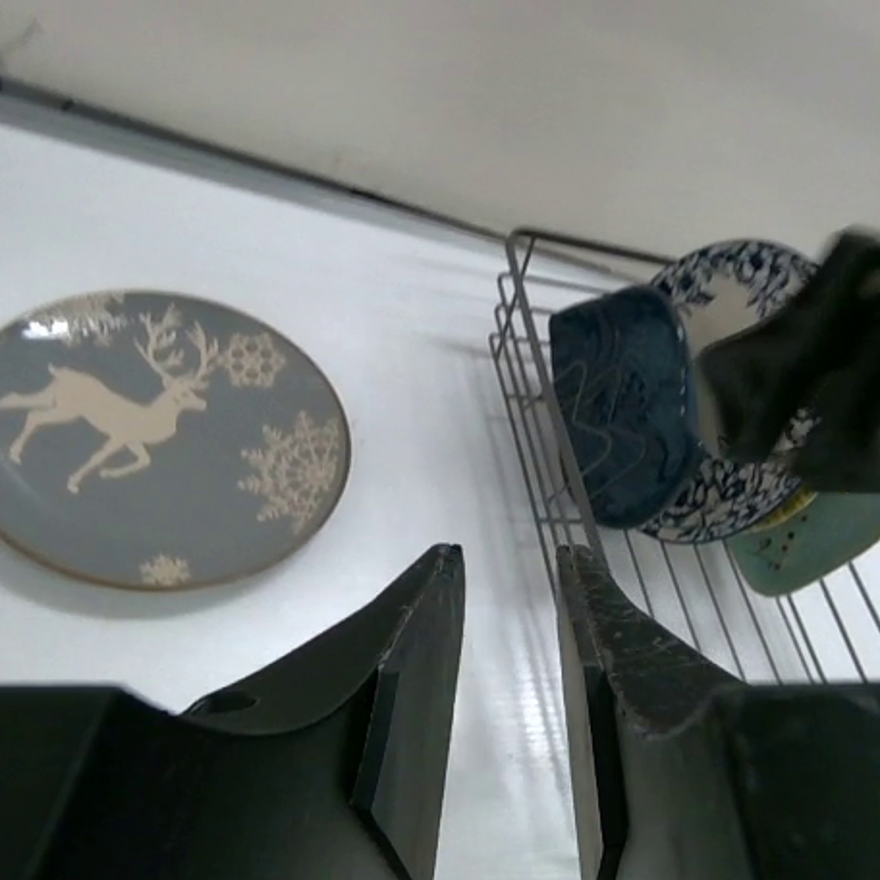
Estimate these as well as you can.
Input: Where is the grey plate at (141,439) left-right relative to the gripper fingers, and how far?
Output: Centering the tool tip on the grey plate at (141,439) calls for a sideways translation of 22.2 cm to the left.
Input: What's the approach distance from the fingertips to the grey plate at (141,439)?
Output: The along-axis distance from the fingertips to the grey plate at (141,439) works out to 21.0 cm.
